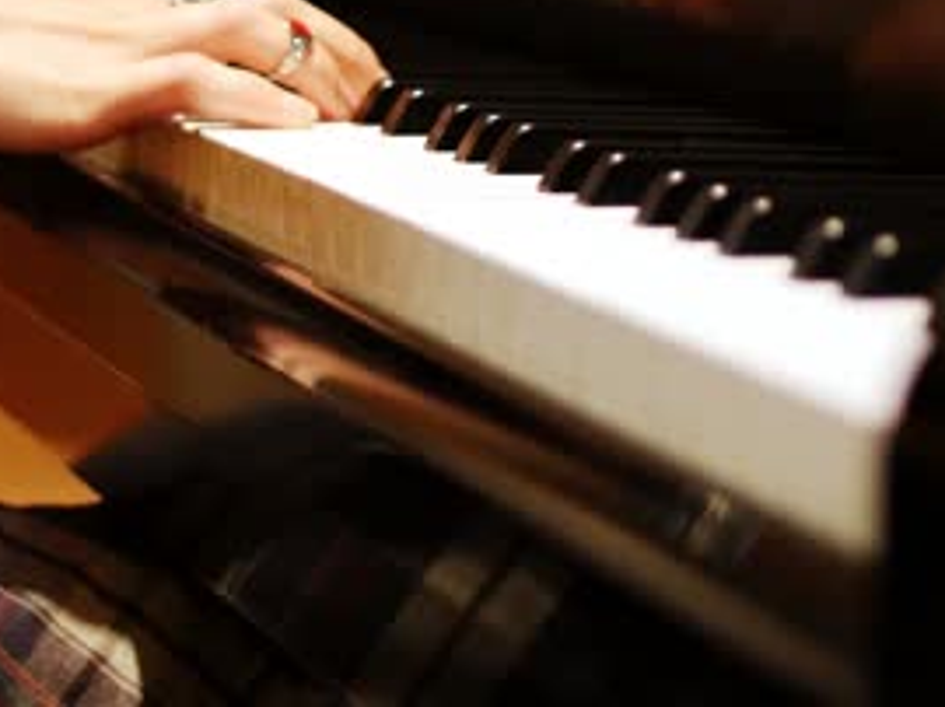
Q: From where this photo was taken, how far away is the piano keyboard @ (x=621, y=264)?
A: about 1.57 m
